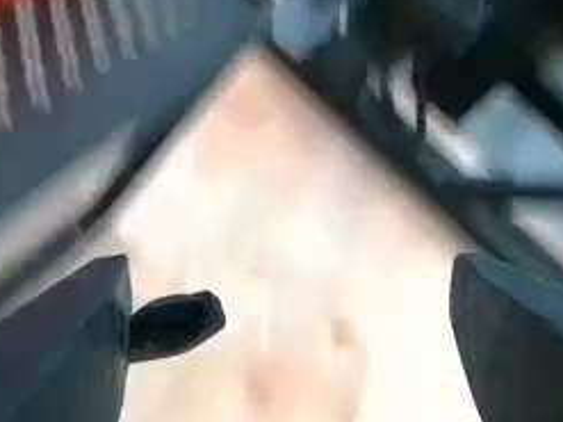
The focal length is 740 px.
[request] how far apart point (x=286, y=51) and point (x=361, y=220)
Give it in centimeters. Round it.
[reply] About 16 cm, straight-line.
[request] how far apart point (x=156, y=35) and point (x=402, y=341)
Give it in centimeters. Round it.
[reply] About 30 cm, straight-line.
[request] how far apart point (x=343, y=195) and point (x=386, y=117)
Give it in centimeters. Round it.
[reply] About 12 cm, straight-line.
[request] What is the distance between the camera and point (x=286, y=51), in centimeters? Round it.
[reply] Its depth is about 61 cm.
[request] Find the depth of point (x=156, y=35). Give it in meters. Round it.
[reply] I'd say 0.24 m.
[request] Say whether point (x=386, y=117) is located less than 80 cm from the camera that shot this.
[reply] yes
